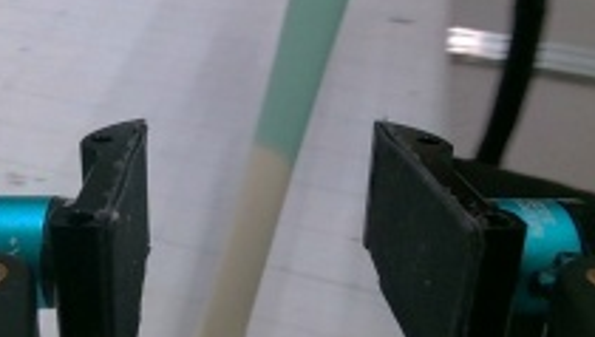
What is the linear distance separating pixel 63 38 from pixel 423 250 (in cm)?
25.0

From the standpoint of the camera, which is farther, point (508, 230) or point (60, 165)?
point (60, 165)

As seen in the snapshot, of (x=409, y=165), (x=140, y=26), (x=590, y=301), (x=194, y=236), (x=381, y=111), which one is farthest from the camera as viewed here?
(x=140, y=26)

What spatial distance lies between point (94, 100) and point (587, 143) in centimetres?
105.0

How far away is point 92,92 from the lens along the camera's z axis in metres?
0.27

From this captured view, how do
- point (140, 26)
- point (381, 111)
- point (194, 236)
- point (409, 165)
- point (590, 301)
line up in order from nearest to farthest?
point (590, 301) < point (409, 165) < point (194, 236) < point (381, 111) < point (140, 26)

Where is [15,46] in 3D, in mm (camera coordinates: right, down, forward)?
(-139, -60, 283)

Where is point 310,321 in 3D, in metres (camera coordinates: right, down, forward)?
(0.003, 0.050, 0.206)

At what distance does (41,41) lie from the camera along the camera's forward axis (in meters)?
0.29

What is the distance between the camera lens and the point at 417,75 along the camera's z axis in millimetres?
287

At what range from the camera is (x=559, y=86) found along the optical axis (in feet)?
4.01

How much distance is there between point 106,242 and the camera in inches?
2.93

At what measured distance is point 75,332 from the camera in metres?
0.08

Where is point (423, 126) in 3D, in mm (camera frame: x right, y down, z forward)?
(51, -18, 266)

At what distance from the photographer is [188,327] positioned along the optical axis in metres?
0.20

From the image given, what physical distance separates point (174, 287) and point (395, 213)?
0.416ft

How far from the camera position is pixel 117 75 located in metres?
0.27

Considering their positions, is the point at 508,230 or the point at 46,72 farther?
the point at 46,72

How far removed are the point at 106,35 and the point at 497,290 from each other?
0.845ft

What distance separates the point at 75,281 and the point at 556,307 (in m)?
0.06

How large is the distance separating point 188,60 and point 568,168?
37.65 inches

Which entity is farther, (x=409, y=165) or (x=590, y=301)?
(x=409, y=165)

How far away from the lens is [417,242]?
0.09 metres
